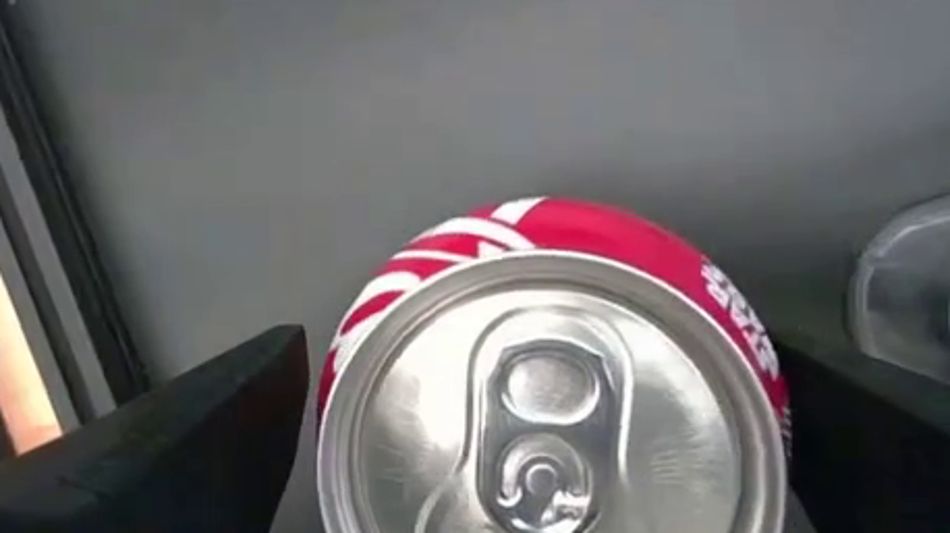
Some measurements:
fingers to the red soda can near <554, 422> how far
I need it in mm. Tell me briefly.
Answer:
Straight-line range from the fingertips to the red soda can near <554, 422>: 23mm.
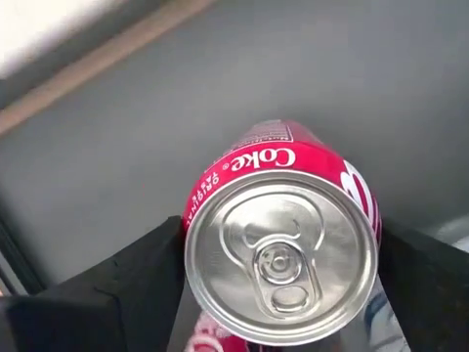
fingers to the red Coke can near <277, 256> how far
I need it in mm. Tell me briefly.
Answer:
Straight-line range from the fingertips to the red Coke can near <277, 256>: 22mm.
